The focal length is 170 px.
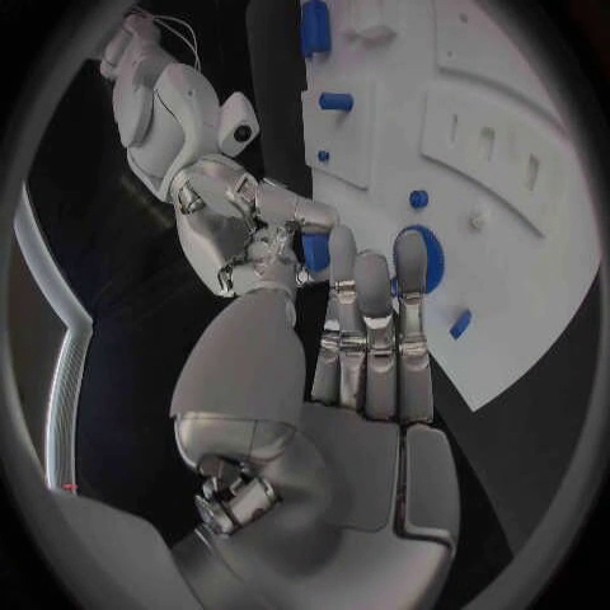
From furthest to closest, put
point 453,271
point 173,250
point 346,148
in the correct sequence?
point 173,250
point 346,148
point 453,271

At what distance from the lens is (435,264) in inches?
5.51

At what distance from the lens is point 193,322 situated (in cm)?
79.6

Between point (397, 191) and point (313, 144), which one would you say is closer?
point (397, 191)

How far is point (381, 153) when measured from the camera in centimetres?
14.8

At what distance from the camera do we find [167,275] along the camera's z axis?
3.379 feet

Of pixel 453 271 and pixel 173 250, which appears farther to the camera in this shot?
pixel 173 250

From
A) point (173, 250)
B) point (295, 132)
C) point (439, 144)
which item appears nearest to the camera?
point (439, 144)

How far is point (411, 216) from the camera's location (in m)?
0.153

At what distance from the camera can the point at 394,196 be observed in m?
0.160

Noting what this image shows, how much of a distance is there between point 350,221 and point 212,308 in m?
0.826

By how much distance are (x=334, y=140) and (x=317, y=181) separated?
0.255 ft

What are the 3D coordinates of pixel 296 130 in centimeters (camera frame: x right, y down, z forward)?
(-2.0, -27.0, 27.2)

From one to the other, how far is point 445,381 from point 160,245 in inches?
62.68

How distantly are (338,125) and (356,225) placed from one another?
0.367 feet

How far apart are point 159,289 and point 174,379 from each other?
2.145ft

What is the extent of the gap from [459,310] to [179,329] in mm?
1051

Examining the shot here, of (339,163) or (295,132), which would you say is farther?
(295,132)

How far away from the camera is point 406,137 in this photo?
0.117 meters

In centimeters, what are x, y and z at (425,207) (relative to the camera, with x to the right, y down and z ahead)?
(11.2, -7.5, 13.5)

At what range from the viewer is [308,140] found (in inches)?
9.25

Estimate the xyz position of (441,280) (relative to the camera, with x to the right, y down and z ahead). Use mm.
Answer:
(138, -21, 148)

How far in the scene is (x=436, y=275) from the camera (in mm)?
143
